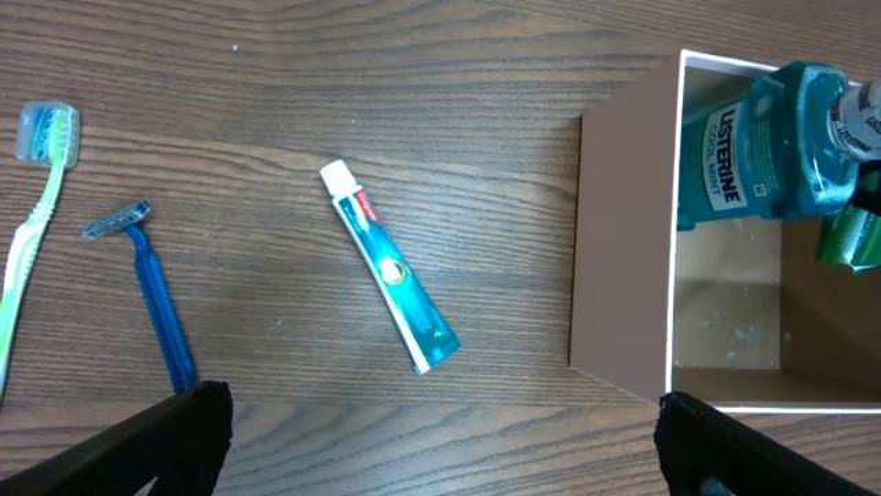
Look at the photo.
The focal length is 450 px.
Q: Which side edge, right or left, would the blue mouthwash bottle located at (x=775, y=149) leave the frame through if it took the shortest horizontal path out?
A: right
Q: To nest the green-and-white toothbrush located at (x=47, y=142) onto the blue mouthwash bottle located at (x=775, y=149), which horizontal direction must the green-and-white toothbrush located at (x=47, y=142) move as the camera sees it: right or left?
A: right
Q: From the camera's view, which side of the gripper is the green-and-white toothbrush located at (x=47, y=142) not on, right or left?
A: right
Q: Would the blue razor located at (x=124, y=219) appear on the left or right if this photo were shown mirrored?
A: right
Q: Which side of the toothpaste tube located at (x=432, y=343) needs a block so the blue razor located at (x=124, y=219) can't slide sideways into it, right or left, from the camera's view?
A: left
Q: Ranked by vertical place in the image, with rank 1 nearest the top edge, which of the blue razor located at (x=124, y=219) or the green-and-white toothbrush located at (x=47, y=142) has the higher-numbered rank?
A: the blue razor
